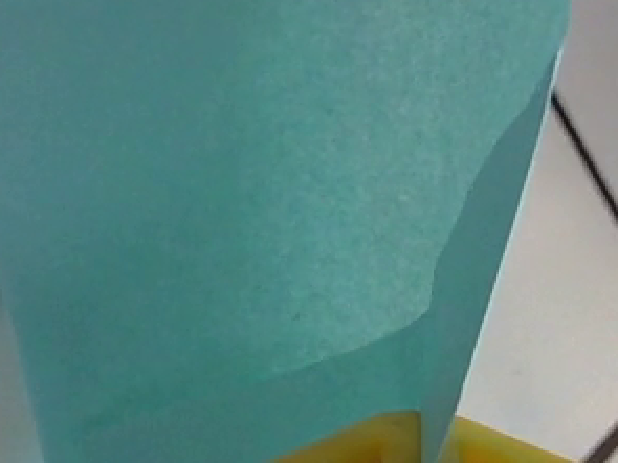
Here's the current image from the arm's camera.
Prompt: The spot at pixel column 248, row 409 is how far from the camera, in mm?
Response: 134 millimeters.

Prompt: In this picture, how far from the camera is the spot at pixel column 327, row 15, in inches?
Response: 6.1 inches.

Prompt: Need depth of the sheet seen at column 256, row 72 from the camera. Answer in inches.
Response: 5.8 inches.

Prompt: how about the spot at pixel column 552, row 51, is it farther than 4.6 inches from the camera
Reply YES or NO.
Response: YES.

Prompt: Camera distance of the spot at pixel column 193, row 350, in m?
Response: 0.133 meters.

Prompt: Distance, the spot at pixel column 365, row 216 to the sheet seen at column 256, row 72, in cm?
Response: 3.2 centimeters.

